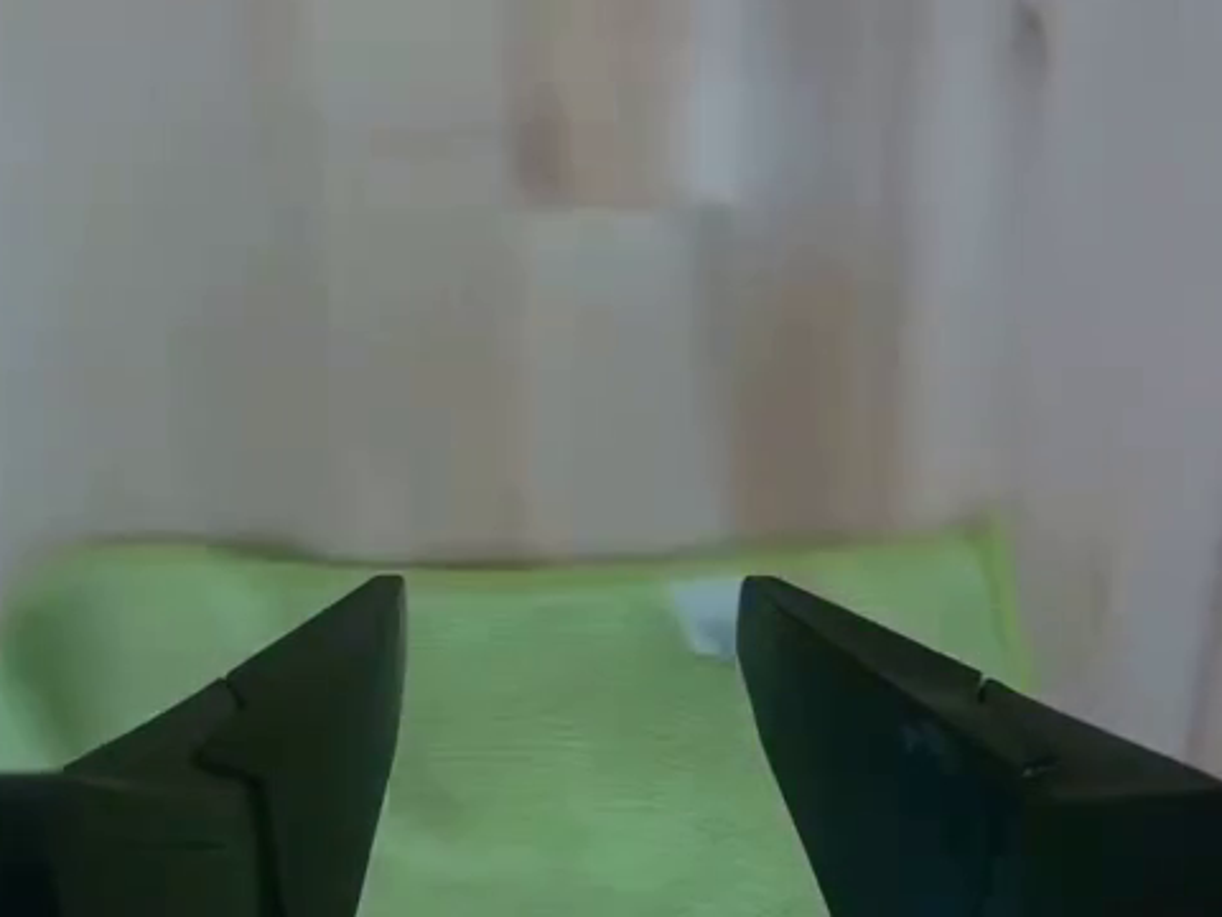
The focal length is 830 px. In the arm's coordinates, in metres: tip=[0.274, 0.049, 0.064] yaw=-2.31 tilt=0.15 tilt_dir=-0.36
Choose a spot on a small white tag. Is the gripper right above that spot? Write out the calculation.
Small white tag: pixel (703, 597)
Going straight down, the gripper lands at: (560, 468)
Gap right in the image ≈ 0.034 m
Gap up in the image ≈ -0.030 m
Image right, in the arm's axes = (cos(yaw), sin(yaw)) = (cos(-2.31), sin(-2.31)) = (-0.674, -0.739)
Image up, in the arm's axes = (-sin(yaw), cos(yaw)) = (0.739, -0.674)
Move = gap right × image right + gap up × image up = 0.034 × (-0.674, -0.739) + (-0.030) × (0.739, -0.674) = (-0.045, -0.005) m
New position = tip + move = (0.274, 0.049) + (-0.045, -0.005) = (0.229, 0.044) m
Distance to move = √((-0.045)² + (-0.005)²) = 0.045 m
Lined up (within 0.02 m)? 0.045 ≥ 0.02, so no
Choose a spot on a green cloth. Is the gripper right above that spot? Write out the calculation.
Green cloth: pixel (584, 798)
Going straight down, the gripper lands at: (560, 468)
Gap right in the image ≈ 0.008 m
Gap up in the image ≈ -0.082 m
Image right, in the arm's axes = (cos(yaw), sin(yaw)) = (cos(-2.31), sin(-2.31)) = (-0.674, -0.739)
Image up, in the arm's axes = (-sin(yaw), cos(yaw)) = (0.739, -0.674)
Move = gap right × image right + gap up × image up = 0.008 × (-0.674, -0.739) + (-0.082) × (0.739, -0.674) = (-0.066, 0.049) m
New position = tip + move = (0.274, 0.049) + (-0.066, 0.049) = (0.208, 0.098) m
Distance to move = √((-0.066)² + 0.049²) = 0.082 m
Lined up (within 0.02 m)? 0.082 ≥ 0.02, so no
